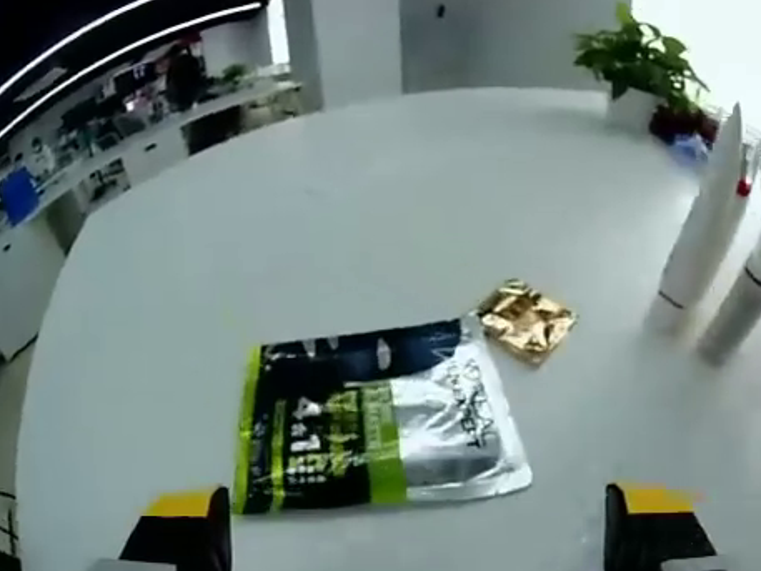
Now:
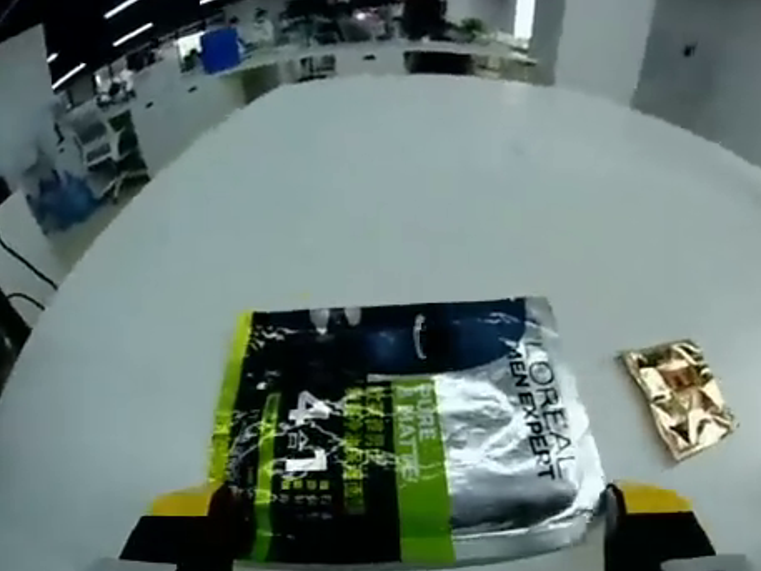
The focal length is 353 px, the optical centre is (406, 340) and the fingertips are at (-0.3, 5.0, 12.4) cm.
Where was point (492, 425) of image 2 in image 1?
[432, 412]
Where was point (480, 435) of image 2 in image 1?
[423, 419]
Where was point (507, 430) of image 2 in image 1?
[442, 415]
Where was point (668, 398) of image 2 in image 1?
[512, 328]
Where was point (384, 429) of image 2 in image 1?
[357, 419]
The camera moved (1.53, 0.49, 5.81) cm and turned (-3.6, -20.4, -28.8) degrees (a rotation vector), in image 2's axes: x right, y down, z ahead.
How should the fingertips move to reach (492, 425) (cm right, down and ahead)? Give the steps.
Match in image 1: (432, 412)
Lens distortion: too large to triangulate
Depth by eye ≈ 13.4 cm
Right of the camera ≈ 3.4 cm
Down from the camera ≈ 3.4 cm
From the fingertips = (right, down, depth) - fingertips = (3.4, 3.4, 13.4) - (-0.3, 5.0, 12.4) = (3.7, -1.6, 1.0) cm
Between the fingers? maybe
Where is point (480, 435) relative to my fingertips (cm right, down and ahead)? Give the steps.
Match in image 1: (423, 419)
Lens distortion: too large to triangulate
Depth by eye ≈ 13.2 cm
Right of the camera ≈ 2.9 cm
Down from the camera ≈ 3.7 cm
From the fingertips = (right, down, depth) - fingertips = (2.9, 3.7, 13.2) - (-0.3, 5.0, 12.4) = (3.2, -1.3, 0.8) cm
Between the fingers? maybe
